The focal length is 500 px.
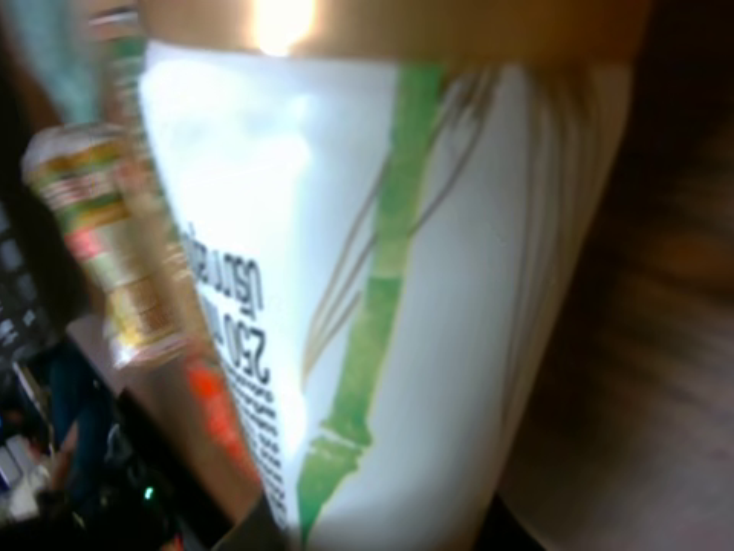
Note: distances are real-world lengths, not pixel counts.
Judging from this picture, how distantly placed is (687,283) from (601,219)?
0.77 inches

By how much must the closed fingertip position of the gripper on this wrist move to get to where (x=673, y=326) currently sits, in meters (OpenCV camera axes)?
(0.058, -0.024, 0.000)

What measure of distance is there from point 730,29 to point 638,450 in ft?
0.282

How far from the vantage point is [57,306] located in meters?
0.514

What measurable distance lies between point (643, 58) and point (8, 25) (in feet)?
1.467

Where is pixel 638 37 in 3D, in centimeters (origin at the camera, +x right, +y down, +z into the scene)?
(4.6, -4.0, 8.2)

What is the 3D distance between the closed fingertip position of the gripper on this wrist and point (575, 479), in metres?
0.064

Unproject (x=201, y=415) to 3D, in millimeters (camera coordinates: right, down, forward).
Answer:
(-121, 102, 363)

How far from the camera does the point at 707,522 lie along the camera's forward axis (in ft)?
0.342

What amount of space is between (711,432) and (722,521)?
2.2 cm

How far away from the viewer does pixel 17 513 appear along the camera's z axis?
0.400m

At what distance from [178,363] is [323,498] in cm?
32.3

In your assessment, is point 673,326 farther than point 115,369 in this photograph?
No

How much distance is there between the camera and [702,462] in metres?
0.100

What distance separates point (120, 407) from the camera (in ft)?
1.805

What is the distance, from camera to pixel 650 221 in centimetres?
9.2

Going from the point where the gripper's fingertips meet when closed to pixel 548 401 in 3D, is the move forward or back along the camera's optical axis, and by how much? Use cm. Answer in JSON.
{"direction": "forward", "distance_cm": 3.0}

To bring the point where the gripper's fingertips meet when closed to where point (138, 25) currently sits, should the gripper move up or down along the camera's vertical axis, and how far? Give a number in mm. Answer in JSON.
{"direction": "up", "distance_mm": 107}

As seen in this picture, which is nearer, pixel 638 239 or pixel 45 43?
pixel 638 239

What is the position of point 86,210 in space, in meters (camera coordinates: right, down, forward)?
(-0.134, -0.031, 0.238)

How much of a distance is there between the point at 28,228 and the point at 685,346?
0.533 meters

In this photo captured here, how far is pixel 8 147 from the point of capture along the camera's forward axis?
43.1 centimetres

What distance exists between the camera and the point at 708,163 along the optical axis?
0.081 m

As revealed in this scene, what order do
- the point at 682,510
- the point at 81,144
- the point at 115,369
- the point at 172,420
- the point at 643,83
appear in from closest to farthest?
1. the point at 643,83
2. the point at 682,510
3. the point at 81,144
4. the point at 172,420
5. the point at 115,369

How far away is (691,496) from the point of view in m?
0.105

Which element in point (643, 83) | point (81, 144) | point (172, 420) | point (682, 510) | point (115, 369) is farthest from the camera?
point (115, 369)

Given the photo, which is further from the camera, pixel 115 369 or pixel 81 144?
pixel 115 369
